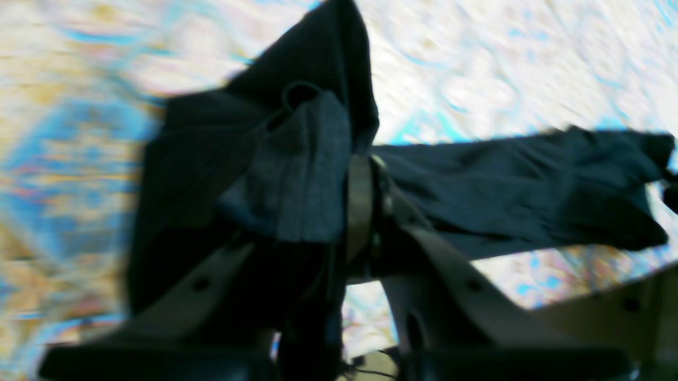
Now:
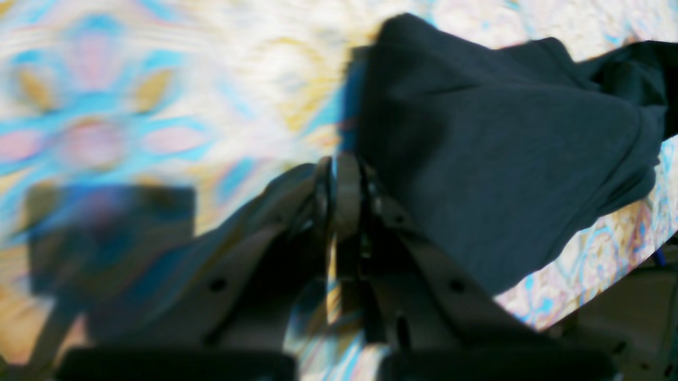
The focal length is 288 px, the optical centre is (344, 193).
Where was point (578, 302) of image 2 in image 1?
[591, 290]
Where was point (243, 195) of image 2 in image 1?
hidden
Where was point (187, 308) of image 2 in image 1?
on the gripper
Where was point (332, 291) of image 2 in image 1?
hidden
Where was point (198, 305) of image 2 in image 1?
on the gripper
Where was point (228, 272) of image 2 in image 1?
on the gripper
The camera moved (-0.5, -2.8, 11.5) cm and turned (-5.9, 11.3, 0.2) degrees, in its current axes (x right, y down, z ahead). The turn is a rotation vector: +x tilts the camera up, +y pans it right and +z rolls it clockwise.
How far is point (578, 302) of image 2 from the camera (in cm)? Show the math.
Same point in image 1: (591, 290)
Lens distortion: small
Corrected for the turn = (591, 290) rotated by (5.9, -11.3, -0.2) degrees = (501, 247)
Disparity in x = 501 - 578 = -77 px
Pixels from centre = 501 - 344 = 157 px
Depth = (focal length * move right - pixels from centre * move ahead) / disparity = (288 * (-0.5) - 157 * 11.5) / (-77) = (-144 - 1805.5) / (-77) = -1949.5 / (-77) = 25.3 cm
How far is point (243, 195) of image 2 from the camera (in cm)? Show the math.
Same point in image 1: hidden, so can't triangulate
Estimated depth: about 11.3 cm
